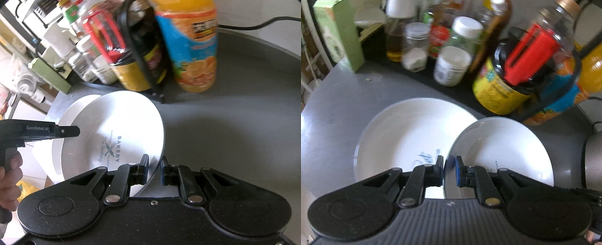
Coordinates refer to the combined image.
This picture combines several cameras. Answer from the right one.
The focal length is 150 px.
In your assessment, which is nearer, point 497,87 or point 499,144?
point 499,144

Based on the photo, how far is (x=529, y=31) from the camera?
5.32 inches

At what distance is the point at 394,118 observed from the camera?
21.6 cm

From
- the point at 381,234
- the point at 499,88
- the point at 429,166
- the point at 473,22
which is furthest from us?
the point at 499,88

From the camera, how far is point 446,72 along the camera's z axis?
0.241 metres

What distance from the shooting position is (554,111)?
231 millimetres

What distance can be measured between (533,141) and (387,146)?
0.223 meters

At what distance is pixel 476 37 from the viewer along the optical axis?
182 mm

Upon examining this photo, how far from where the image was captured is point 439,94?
281 mm

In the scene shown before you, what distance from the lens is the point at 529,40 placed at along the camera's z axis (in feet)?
0.474

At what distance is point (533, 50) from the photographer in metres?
0.136

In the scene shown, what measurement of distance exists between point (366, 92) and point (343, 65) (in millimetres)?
99

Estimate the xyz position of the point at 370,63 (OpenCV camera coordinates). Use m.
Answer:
(-0.176, -0.129, 0.264)

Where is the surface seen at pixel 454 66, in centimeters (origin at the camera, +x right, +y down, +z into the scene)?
(0.6, -9.3, 22.7)

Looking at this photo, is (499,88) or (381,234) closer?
(381,234)

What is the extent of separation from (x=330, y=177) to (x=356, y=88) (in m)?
0.179

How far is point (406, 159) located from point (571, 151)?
47.9cm
